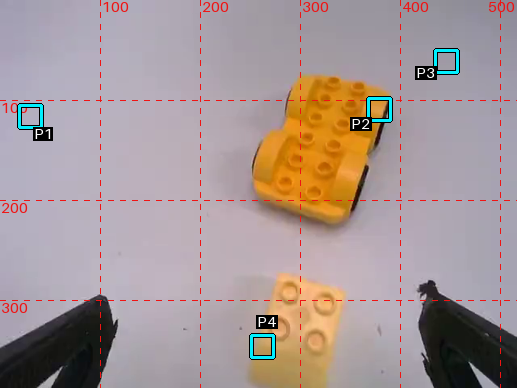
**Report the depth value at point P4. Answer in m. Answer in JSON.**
{"value_m": 0.128}

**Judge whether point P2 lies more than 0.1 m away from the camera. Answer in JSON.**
{"value": true}

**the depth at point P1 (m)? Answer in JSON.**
{"value_m": 0.249}

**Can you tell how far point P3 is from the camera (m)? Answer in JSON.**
{"value_m": 0.230}

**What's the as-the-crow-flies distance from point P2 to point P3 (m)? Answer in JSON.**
{"value_m": 0.101}

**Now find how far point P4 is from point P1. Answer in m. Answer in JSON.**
{"value_m": 0.255}

